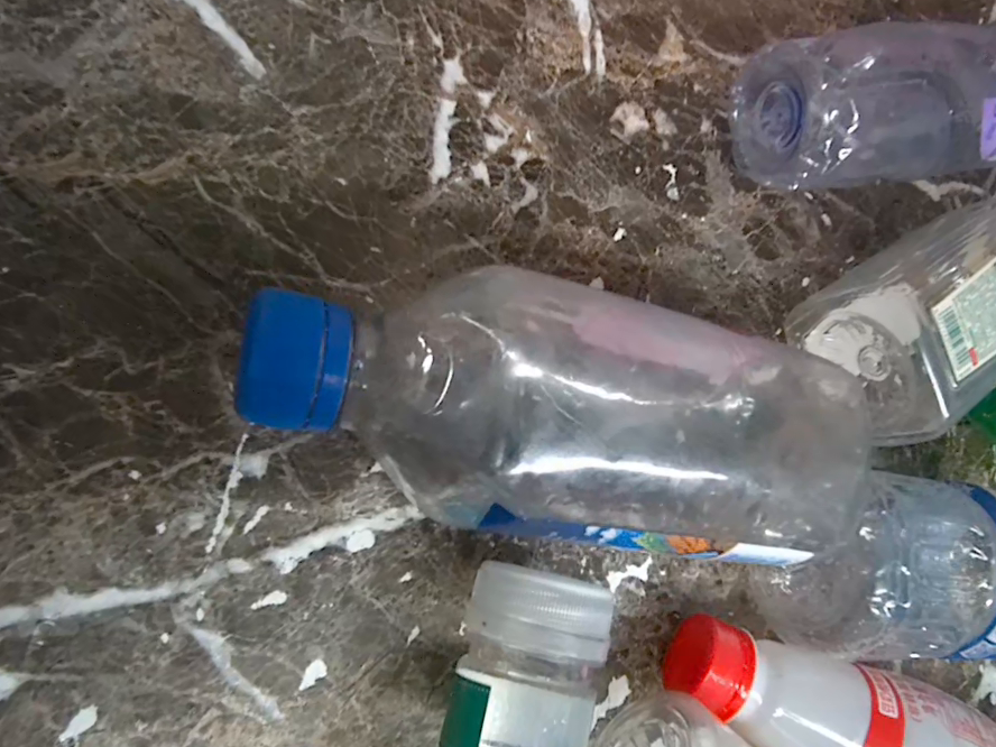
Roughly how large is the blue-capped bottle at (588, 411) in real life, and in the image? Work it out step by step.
Real size: about 17.7 cm
Edge pixels: (240, 362), (870, 452)
Size in pixels = sqrt((870 - 240)^2 + (452 - 362)^2) = 636 px
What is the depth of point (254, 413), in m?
0.172
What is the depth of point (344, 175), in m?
0.222
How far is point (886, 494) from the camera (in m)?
0.254
